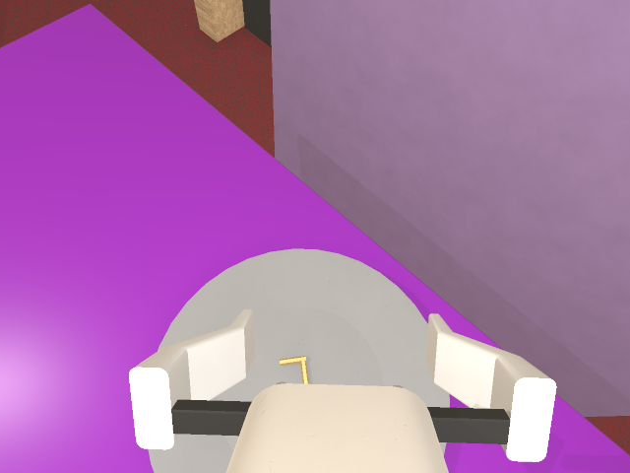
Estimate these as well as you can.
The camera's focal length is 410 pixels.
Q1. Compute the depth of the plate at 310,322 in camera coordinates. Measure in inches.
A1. 15.8 in

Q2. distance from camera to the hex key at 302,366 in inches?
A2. 14.9 in

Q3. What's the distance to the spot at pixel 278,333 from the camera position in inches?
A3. 15.5 in

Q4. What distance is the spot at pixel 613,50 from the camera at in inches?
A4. 18.4 in

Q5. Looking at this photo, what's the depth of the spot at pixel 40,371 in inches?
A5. 14.6 in

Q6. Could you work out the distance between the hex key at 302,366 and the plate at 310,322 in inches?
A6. 1.7 in

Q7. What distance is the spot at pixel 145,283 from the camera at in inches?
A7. 16.1 in

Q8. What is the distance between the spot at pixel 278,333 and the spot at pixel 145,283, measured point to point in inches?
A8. 5.6 in

